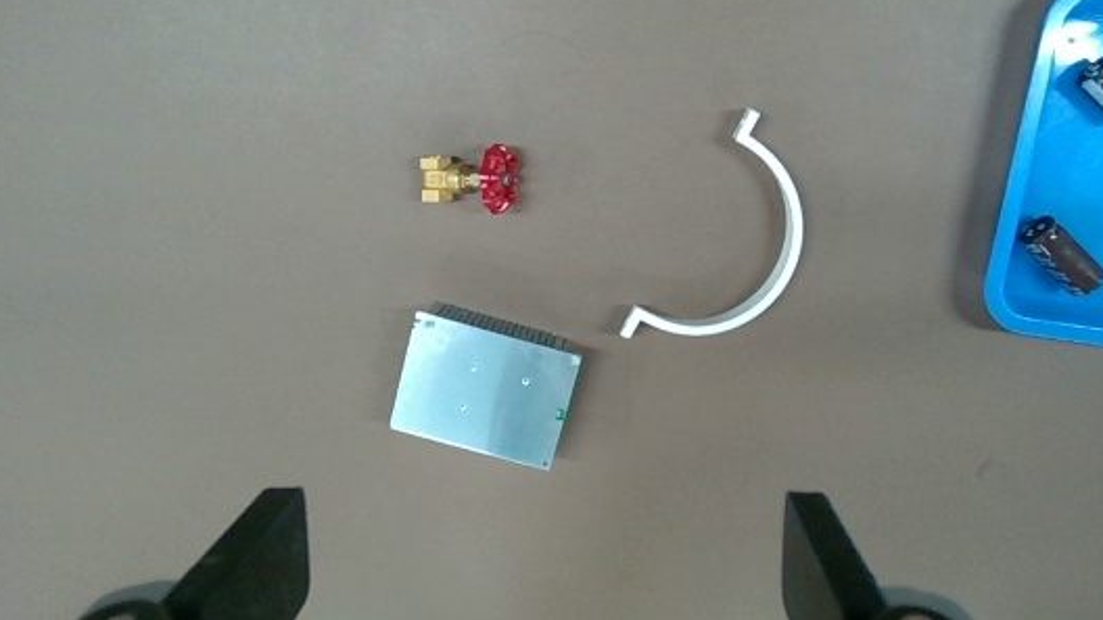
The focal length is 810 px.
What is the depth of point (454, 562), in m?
0.69
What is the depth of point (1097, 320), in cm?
63.4
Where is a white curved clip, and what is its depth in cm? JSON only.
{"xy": [688, 326], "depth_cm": 62.4}
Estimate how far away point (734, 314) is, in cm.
63.0
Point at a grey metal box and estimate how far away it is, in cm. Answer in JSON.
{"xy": [485, 383], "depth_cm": 62.0}
